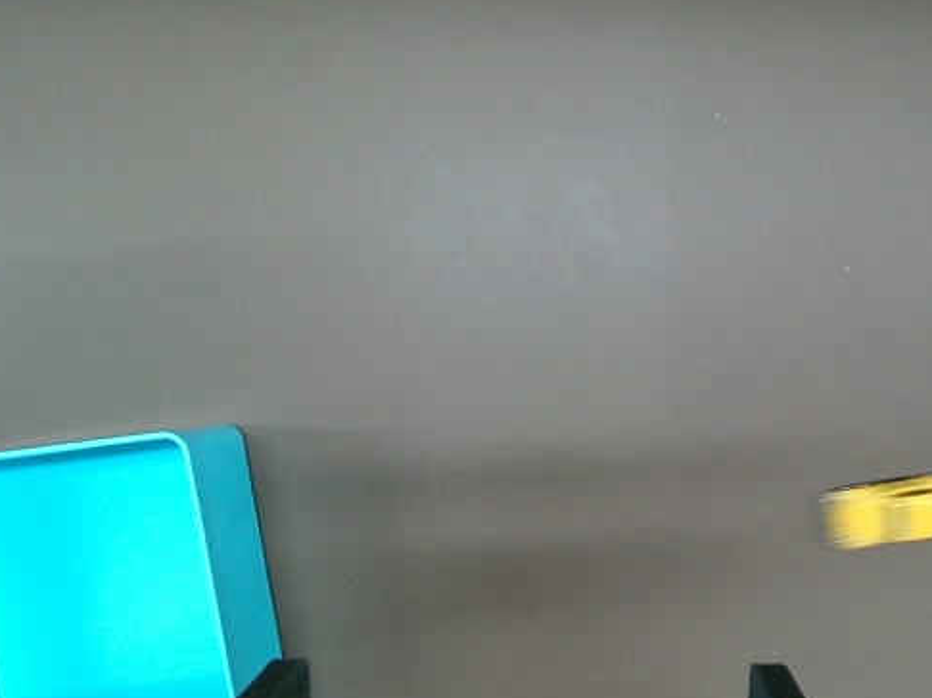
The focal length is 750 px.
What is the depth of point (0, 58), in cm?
53.8
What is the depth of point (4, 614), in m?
0.575
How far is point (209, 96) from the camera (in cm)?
54.4
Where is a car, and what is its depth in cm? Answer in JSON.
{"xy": [925, 505], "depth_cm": 58.7}
